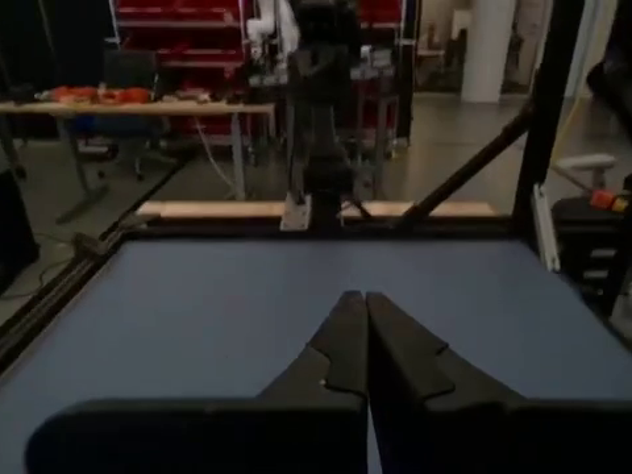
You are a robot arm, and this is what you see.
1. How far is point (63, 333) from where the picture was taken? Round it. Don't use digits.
fifty-five centimetres
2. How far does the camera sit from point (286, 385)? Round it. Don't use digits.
six centimetres
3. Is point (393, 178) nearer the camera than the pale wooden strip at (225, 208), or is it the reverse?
the pale wooden strip at (225, 208)
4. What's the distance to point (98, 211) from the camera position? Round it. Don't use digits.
three hundred twenty centimetres
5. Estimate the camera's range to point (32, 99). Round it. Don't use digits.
two hundred ninety-four centimetres
